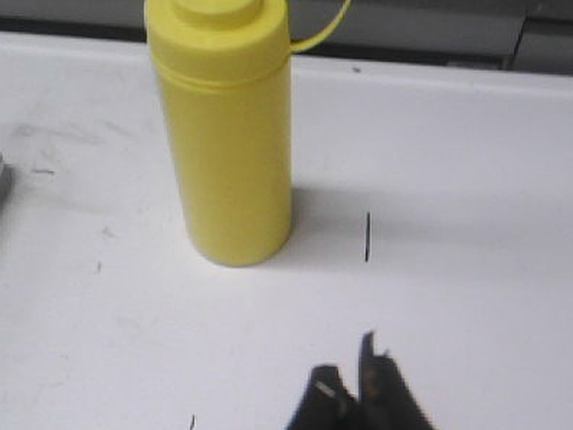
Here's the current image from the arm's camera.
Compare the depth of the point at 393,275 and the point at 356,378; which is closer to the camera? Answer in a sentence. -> Of the point at 393,275 and the point at 356,378, the one in front from the camera's view is the point at 356,378.
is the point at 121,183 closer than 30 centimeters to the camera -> no
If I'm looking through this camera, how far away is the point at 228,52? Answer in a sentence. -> The z-distance from the camera to the point at 228,52 is 28.7 centimeters.
